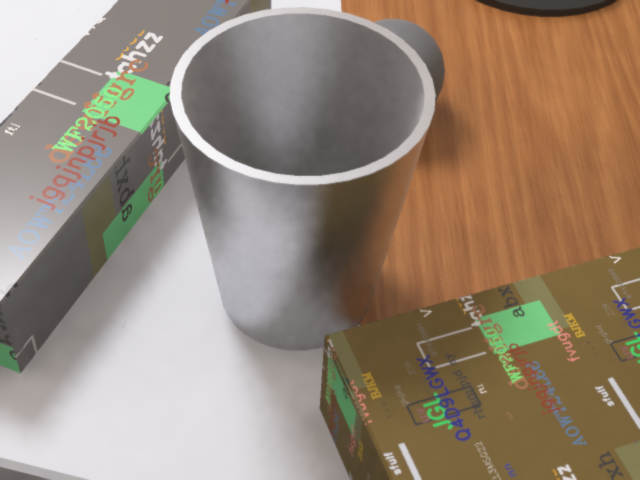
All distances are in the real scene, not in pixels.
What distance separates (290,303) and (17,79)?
0.574 ft

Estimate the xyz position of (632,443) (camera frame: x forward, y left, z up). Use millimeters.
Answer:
(291, -83, -54)

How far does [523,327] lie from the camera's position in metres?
0.315

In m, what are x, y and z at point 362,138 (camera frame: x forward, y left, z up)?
(0.348, -0.013, 0.032)

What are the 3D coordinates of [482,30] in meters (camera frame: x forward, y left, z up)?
(0.467, -0.069, 0.089)

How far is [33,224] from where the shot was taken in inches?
13.36

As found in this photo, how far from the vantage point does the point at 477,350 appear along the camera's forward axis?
309 mm

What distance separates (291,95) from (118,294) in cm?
9.0

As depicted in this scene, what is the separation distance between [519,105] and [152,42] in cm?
14.7

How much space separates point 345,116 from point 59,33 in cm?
16.6

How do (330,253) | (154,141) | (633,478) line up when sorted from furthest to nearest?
1. (154,141)
2. (330,253)
3. (633,478)

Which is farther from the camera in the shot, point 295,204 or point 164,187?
point 164,187

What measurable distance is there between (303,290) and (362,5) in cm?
19.2

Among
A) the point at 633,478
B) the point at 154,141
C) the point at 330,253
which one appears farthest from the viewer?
the point at 154,141

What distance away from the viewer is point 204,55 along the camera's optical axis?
0.318 m

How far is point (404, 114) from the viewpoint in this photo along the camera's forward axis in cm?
32.4

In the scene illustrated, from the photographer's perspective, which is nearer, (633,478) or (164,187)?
(633,478)

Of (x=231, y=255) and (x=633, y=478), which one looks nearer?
(x=633, y=478)

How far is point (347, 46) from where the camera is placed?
0.331 metres

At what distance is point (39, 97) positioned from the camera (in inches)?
14.84

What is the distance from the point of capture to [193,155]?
0.968 feet

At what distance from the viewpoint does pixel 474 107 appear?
435 mm

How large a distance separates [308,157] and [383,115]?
3.7 cm
